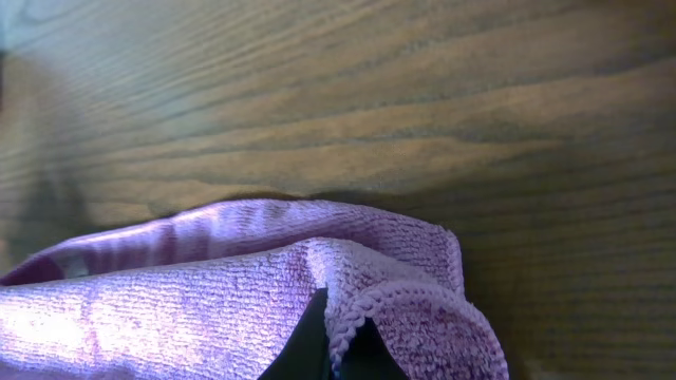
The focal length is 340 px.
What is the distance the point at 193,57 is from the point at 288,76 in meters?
0.080

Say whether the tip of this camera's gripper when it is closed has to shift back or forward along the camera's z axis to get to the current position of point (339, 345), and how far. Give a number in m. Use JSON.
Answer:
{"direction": "back", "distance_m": 0.031}

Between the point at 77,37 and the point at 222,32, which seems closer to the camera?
the point at 222,32

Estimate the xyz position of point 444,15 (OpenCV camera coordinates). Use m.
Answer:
(0.045, -0.072, 0.141)

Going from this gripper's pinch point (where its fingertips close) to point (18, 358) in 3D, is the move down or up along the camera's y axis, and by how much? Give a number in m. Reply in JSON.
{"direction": "down", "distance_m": 0.056}

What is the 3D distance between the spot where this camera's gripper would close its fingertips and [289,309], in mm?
34

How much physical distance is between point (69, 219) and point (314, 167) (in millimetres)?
207

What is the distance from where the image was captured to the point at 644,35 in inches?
4.26

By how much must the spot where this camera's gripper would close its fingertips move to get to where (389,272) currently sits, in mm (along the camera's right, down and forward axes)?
(16, -10, 5)

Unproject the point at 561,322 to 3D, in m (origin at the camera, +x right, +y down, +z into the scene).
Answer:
(0.070, 0.041, 0.104)

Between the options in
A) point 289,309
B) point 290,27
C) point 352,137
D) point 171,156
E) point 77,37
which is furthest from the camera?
point 77,37

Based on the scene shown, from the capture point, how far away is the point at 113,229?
0.719 ft

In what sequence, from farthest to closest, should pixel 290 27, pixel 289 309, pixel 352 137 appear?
pixel 290 27, pixel 352 137, pixel 289 309

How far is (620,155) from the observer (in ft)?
0.345

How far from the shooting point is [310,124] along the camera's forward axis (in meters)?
0.162

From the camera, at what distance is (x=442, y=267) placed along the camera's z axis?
0.116 m

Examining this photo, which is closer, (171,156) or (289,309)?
(289,309)

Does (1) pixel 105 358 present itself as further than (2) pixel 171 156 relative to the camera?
No

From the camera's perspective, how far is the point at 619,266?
100 millimetres

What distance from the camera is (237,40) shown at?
198mm

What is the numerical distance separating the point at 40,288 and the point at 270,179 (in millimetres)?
139

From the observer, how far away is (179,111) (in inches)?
8.26

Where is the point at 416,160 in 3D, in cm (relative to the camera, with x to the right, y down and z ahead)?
(3.2, -1.1, 13.5)

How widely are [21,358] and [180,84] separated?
0.569 ft

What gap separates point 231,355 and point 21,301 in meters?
0.136

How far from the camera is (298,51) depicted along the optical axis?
0.571 feet
